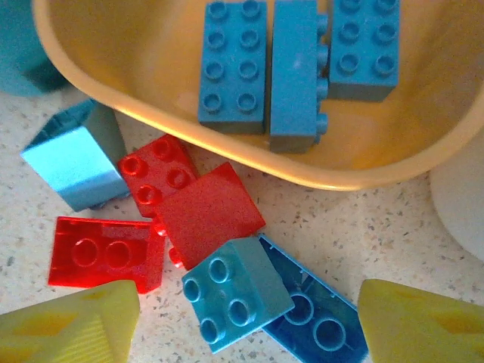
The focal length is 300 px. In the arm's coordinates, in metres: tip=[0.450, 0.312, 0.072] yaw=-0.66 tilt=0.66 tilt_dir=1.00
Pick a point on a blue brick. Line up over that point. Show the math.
Blue brick: pixel (234, 299)
Going straight down, the gripper lands at: (249, 289)
Error right in the picture ≈ -0.006 m
Error up in the picture ≈ -0.004 m
Picture right, in the arm's axes = (cos(yaw), sin(yaw)) = (cos(-0.66), sin(-0.66)) = (0.790, -0.613)
Picture up, in the arm's axes = (-sin(yaw), cos(yaw)) = (0.613, 0.790)
Move = error right × picture right + error up × picture up = -0.006 × (0.790, -0.613) + (-0.004) × (0.613, 0.790) = (-0.007, 0.001) m
New position = tip + move = (0.450, 0.312) + (-0.007, 0.001) = (0.443, 0.313) m
Length of the move = √((-0.007)² + 0.001²) = 0.007 m
Lined up to begin with (within 0.02 m)? 0.007 < 0.02, so yes
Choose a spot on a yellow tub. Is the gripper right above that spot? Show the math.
Yellow tub: pixel (128, 53)
Going straight down, the gripper lands at: (249, 289)
Error right in the picture ≈ -0.064 m
Error up in the picture ≈ 0.115 m
Picture right, in the arm's axes = (cos(yaw), sin(yaw)) = (cos(-0.66), sin(-0.66)) = (0.790, -0.613)
Picture up, in the arm's axes = (-sin(yaw), cos(yaw)) = (0.613, 0.790)
Move = error right × picture right + error up × picture up = -0.064 × (0.790, -0.613) + 0.115 × (0.613, 0.790) = (0.020, 0.130) m
New position = tip + move = (0.450, 0.312) + (0.020, 0.130) = (0.470, 0.442) m
Length of the move = √(0.020² + 0.130²) = 0.132 m
Lined up (within 0.02 m)? 0.132 ≥ 0.02, so no
